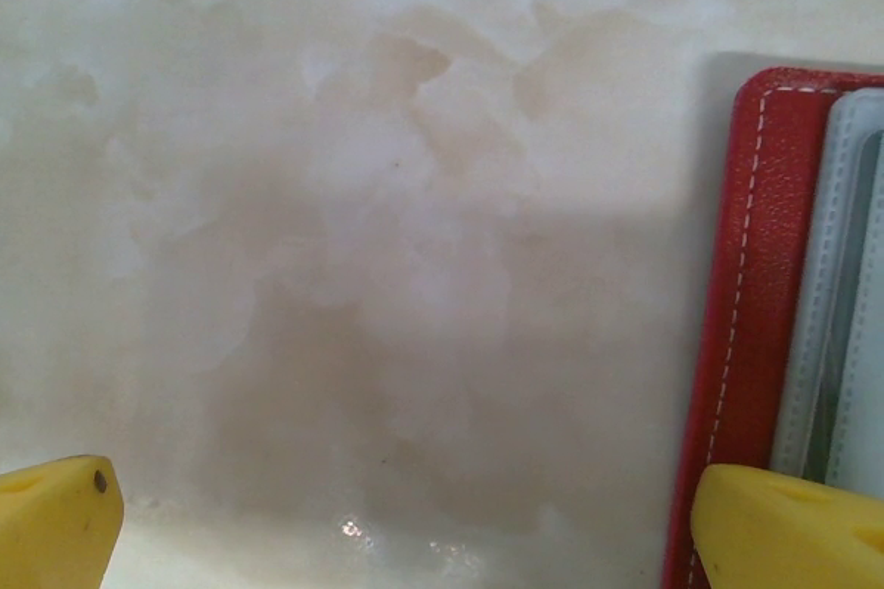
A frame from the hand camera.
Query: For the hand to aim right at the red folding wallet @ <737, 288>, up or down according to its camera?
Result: In the wrist camera frame, the gripper points at the red folding wallet @ <737, 288> by going up.
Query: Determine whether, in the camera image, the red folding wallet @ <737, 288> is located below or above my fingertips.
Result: The red folding wallet @ <737, 288> appears above the fingertips in the camera image.
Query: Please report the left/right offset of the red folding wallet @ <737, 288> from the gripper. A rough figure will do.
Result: I need to move sideways to line up with the red folding wallet @ <737, 288>, and the move is 54 millimeters to the right.
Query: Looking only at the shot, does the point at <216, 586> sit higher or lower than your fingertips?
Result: In the shot, the point at <216, 586> appears lower than the fingertips.
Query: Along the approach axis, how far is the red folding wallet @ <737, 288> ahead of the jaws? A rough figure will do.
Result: Only counting the approach direction, the red folding wallet @ <737, 288> is forward of the fingertip plane by 15 millimeters.
